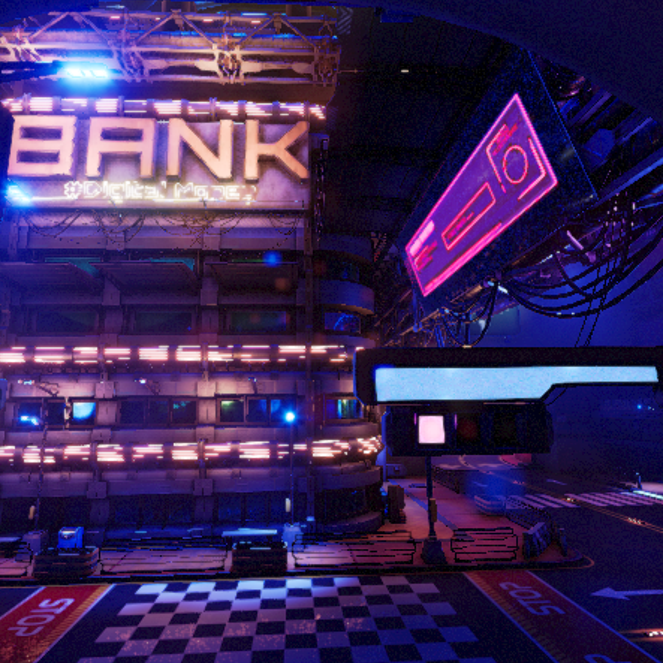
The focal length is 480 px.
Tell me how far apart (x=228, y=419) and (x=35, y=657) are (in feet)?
41.5

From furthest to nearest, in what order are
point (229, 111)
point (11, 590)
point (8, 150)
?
point (229, 111) > point (11, 590) > point (8, 150)

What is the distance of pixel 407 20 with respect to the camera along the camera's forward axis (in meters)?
7.41

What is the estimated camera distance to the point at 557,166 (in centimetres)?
1141

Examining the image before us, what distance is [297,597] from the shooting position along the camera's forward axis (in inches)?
680

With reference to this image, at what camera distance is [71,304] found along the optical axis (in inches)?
963

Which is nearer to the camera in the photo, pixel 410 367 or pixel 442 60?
pixel 410 367

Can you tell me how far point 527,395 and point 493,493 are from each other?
32.6 m

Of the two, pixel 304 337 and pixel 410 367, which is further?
pixel 304 337

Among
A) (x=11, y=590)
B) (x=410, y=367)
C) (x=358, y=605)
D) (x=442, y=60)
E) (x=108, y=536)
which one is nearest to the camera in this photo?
(x=410, y=367)

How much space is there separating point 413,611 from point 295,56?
25.3 meters

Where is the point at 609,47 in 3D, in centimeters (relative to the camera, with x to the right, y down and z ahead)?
(357, -366, 607)

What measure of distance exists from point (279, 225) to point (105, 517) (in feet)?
55.6

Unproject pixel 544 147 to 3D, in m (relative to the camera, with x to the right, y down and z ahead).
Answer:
(5.19, -4.52, 11.63)

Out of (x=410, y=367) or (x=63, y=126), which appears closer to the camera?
(x=410, y=367)

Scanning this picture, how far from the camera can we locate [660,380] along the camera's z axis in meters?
8.02

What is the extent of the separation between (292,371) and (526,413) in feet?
59.1

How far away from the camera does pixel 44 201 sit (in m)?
24.0

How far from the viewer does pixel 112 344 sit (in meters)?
24.1

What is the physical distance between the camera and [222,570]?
64.0 feet

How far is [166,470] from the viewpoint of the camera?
2349cm

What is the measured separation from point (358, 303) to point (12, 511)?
2010 centimetres

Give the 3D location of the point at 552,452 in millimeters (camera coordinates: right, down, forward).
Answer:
(21377, 11616, 47522)
